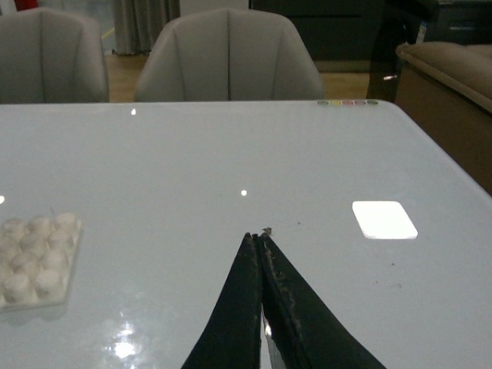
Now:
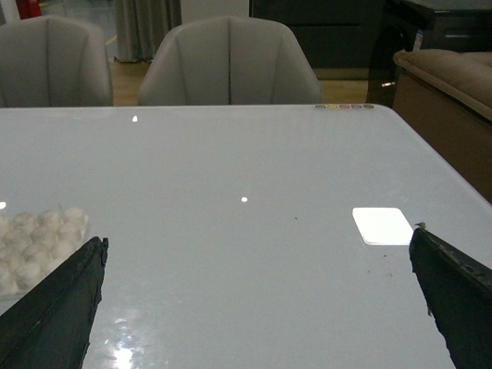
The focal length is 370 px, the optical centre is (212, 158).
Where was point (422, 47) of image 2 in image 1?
[425, 40]
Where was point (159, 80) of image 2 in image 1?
[157, 75]
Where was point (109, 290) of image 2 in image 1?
[103, 302]
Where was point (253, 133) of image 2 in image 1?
[253, 130]
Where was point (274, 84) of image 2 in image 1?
[275, 79]
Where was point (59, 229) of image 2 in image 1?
[50, 236]
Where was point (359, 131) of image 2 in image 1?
[364, 128]
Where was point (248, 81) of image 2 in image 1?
[248, 75]
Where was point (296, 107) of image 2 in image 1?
[298, 103]
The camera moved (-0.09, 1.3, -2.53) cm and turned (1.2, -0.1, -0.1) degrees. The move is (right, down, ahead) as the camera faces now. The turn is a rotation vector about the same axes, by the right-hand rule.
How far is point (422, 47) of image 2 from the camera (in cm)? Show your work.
Match in image 1: (425, 40)
Lens distortion: small
Corrected for the turn = (425, 40) rotated by (-1.2, 0.1, 0.1) degrees = (425, 49)
Shift in x = 425 − 422 = 3 px, too small to triangulate
Estimated depth ≈ 177.5 cm
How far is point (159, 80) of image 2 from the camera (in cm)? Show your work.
Match in image 1: (157, 75)
Lens distortion: small
Corrected for the turn = (157, 75) rotated by (-1.2, 0.1, 0.1) degrees = (158, 83)
Shift in y = 83 − 80 = 3 px, too small to triangulate
Estimated depth ≈ 93.0 cm
